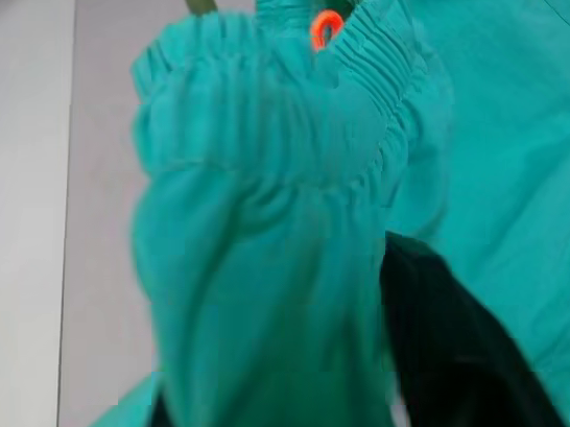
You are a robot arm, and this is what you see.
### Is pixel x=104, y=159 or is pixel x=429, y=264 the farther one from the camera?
Pixel x=104, y=159.

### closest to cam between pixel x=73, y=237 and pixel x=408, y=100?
Pixel x=408, y=100.

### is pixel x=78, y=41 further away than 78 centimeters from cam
No.

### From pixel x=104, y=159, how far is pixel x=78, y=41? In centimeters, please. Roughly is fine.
21 centimeters.

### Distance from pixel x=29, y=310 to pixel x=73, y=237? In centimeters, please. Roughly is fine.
5 centimeters.

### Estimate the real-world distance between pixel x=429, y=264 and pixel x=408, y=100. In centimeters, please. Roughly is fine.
5 centimeters.

